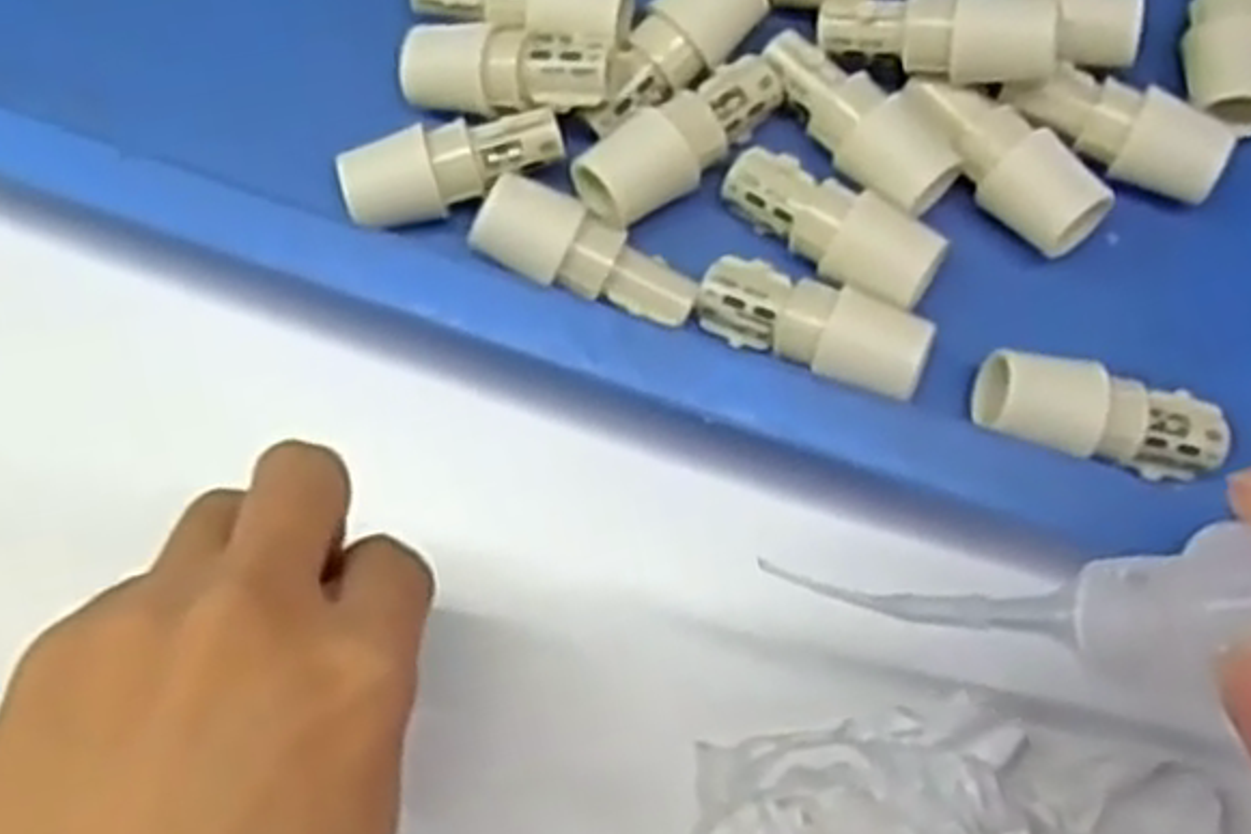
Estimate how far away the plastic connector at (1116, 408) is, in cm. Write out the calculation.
Edges: (976, 375), (1229, 454)
Real size ≈ 6.0 cm
Apparent size = √((1229 − 976)² + (454 − 375)²) = 265 px
Focal length ≈ 1480 px
Distance from the camera = focal length × real size ÷ apparent size = 1480 × 6.0 ÷ 265 = 33.5 cm
